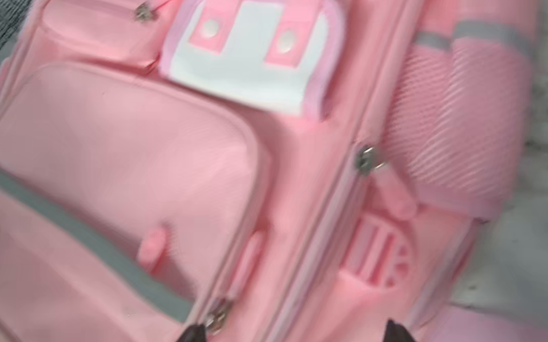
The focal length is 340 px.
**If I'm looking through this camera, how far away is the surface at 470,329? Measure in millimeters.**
approx. 163 mm

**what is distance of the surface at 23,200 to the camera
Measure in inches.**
approx. 8.7 in

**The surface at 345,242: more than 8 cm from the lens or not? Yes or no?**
yes

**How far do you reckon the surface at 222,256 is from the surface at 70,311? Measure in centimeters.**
approx. 9.0 cm

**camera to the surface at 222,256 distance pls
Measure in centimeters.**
approx. 15.9 cm

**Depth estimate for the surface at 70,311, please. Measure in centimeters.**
approx. 18.4 cm

